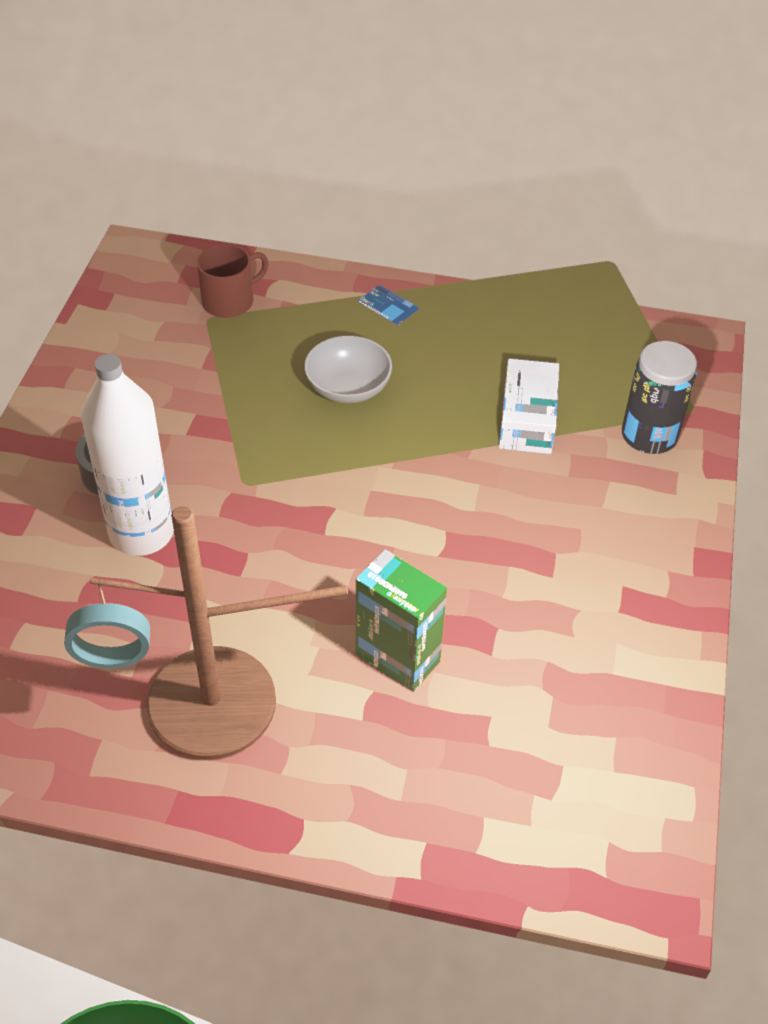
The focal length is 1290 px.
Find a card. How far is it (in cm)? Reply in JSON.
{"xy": [388, 304], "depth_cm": 206.0}
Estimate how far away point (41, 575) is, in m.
1.701
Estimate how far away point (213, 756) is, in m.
1.523
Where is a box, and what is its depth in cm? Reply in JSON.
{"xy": [399, 619], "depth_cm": 150.3}
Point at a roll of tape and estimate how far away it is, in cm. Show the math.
Location: (107, 618)
Opposite edges: (65, 635), (149, 635)
Size in pixels = 149 - 65 = 84 px
Actual size: about 9.1 cm
Depth = focal length * actual size / size in pixels = 1290 * 9.1 / 84 = 139.8 cm
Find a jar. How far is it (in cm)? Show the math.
Location: (659, 397)
Opposite edges: (645, 452), (673, 342)
Size in pixels = sqrt((673 - 645)^2 + (452 - 342)^2) = 114 px
Actual size: about 16.5 cm
Depth = focal length * actual size / size in pixels = 1290 * 16.5 / 114 = 186.7 cm
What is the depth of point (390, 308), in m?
2.054
